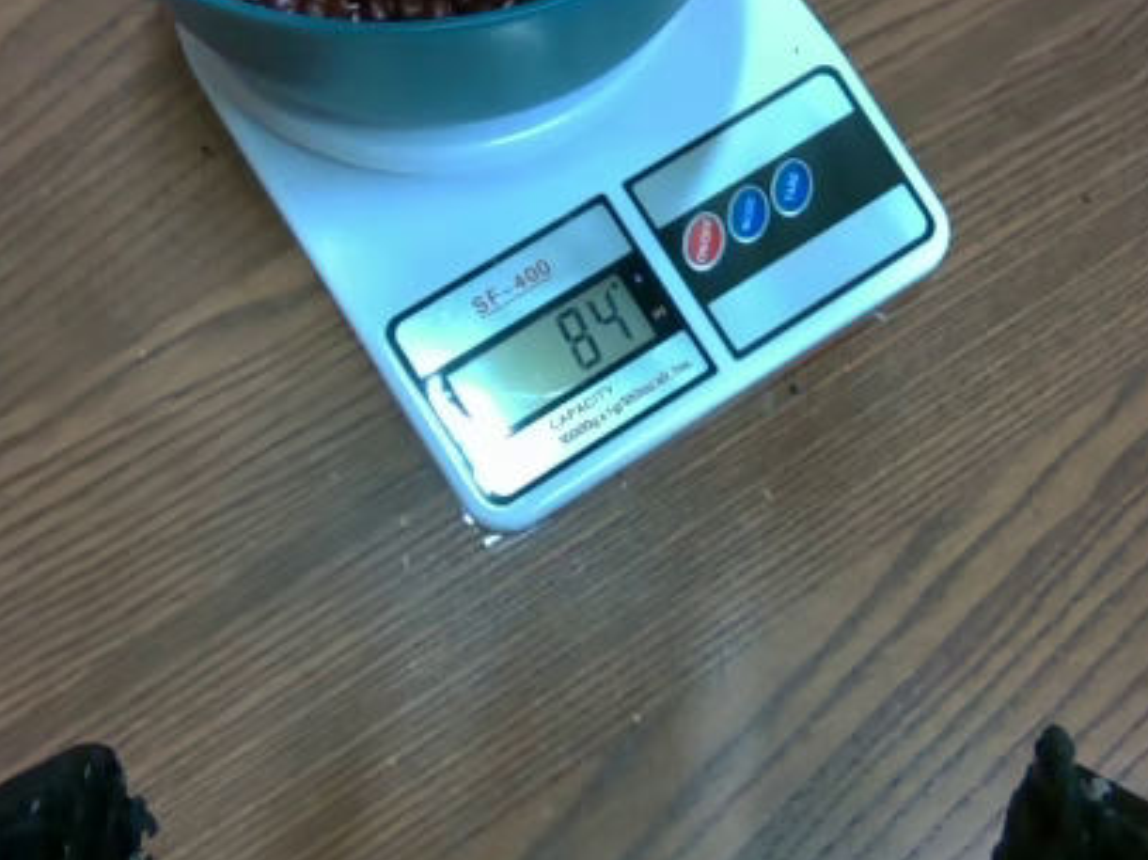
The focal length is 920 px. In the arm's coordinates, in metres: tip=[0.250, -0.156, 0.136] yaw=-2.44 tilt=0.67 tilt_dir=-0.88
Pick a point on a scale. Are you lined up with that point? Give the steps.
Scale: at (590, 258)
Going straight down, the gripper lands at: (574, 725)
Error right in the image: about 0.003 m
Error up in the image: about 0.118 m
Image right, in the arm's axes = (cos(yaw), sin(yaw)) = (cos(-2.44), sin(-2.44)) = (-0.764, -0.645)
Image up, in the arm's axes = (-sin(yaw), cos(yaw)) = (0.645, -0.764)
Move = error right * image right + error up * image up = 0.003 * (-0.764, -0.645) + 0.118 * (0.645, -0.764) = (0.074, -0.092) m
New position = tip + move = (0.250, -0.156) + (0.074, -0.092) = (0.324, -0.248) m
Distance to move = sqrt(0.074^2 + (-0.092)^2) = 0.118 m
Lined up (within 0.02 m)? 0.118 >= 0.02, so no
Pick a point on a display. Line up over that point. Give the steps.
Display: at (590, 331)
Going straight down, the gripper lands at: (574, 725)
Error right in the image: about 0.003 m
Error up in the image: about 0.098 m
Image right, in the arm's axes = (cos(yaw), sin(yaw)) = (cos(-2.44), sin(-2.44)) = (-0.764, -0.645)
Image up, in the arm's axes = (-sin(yaw), cos(yaw)) = (0.645, -0.764)
Move = error right * image right + error up * image up = 0.003 * (-0.764, -0.645) + 0.098 * (0.645, -0.764) = (0.061, -0.077) m
New position = tip + move = (0.250, -0.156) + (0.061, -0.077) = (0.311, -0.233) m
Distance to move = sqrt(0.061^2 + (-0.077)^2) = 0.098 m
Already lined up (within 0.02 m)? 0.098 >= 0.02, so no
